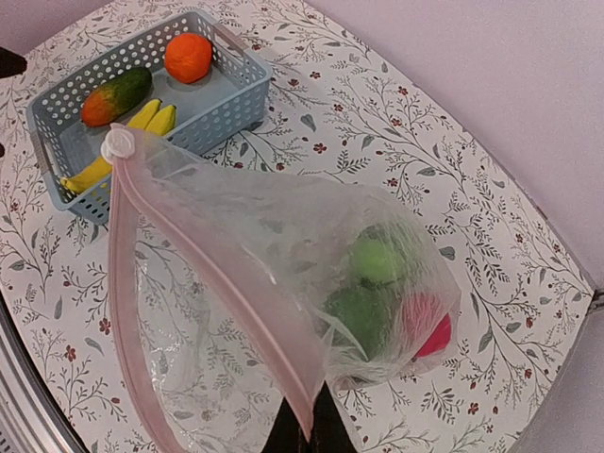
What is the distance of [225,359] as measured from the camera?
31.6 cm

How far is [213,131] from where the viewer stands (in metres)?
0.37

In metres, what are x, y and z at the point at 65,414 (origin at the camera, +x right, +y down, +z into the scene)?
(-0.283, 0.227, 0.263)

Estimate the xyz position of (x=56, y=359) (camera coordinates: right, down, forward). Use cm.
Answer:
(-29.8, 16.3, 28.5)

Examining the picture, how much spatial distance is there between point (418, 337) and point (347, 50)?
0.47m

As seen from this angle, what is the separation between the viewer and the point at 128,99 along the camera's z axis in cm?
38.2

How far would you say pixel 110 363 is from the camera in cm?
29.6

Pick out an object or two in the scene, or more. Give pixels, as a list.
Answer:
- clear crinkly zip-top bag (283, 236)

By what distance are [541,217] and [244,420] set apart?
0.53 m

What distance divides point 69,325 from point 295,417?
0.37 m

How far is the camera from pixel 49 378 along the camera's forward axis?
27.4 centimetres

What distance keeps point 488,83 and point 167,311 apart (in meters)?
0.54

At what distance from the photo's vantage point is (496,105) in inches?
16.24

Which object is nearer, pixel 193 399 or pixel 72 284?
pixel 193 399

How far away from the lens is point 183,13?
0.39 metres

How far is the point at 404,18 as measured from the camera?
1.420 feet

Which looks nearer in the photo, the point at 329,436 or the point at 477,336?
the point at 329,436

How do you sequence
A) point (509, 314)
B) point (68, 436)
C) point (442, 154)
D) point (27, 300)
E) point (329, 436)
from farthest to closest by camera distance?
1. point (442, 154)
2. point (509, 314)
3. point (27, 300)
4. point (68, 436)
5. point (329, 436)
